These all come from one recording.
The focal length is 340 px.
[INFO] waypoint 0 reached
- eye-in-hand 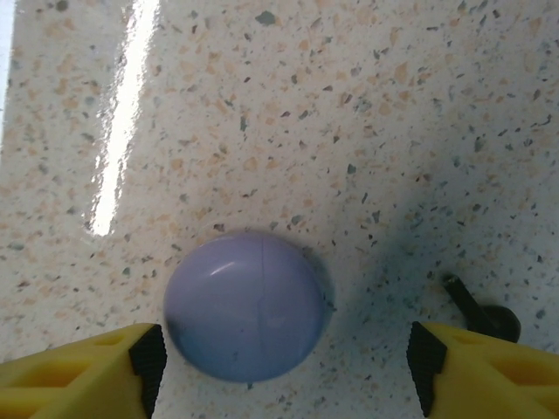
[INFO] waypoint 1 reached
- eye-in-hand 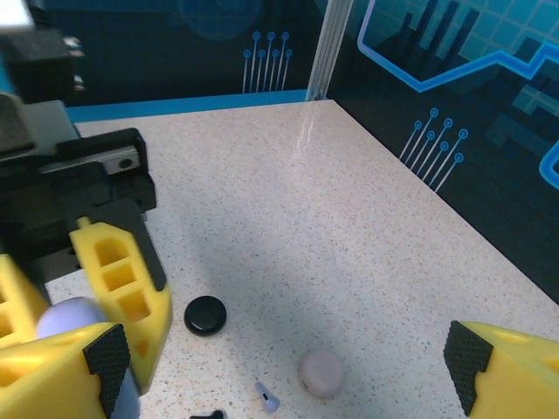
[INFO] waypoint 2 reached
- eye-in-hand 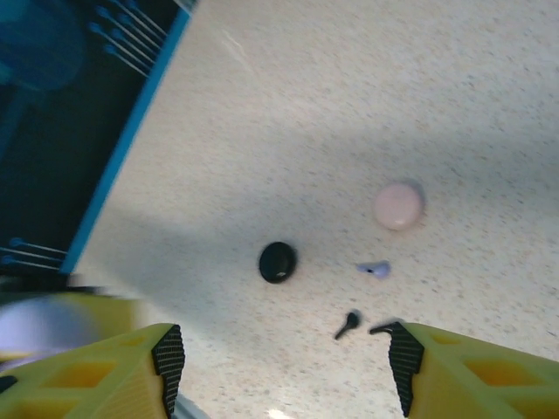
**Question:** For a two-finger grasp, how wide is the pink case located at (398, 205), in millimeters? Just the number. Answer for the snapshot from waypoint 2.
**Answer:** 47

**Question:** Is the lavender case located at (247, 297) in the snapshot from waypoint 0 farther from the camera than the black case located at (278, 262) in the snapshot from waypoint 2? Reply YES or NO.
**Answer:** NO

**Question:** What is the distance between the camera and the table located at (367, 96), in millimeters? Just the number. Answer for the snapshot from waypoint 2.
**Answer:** 418

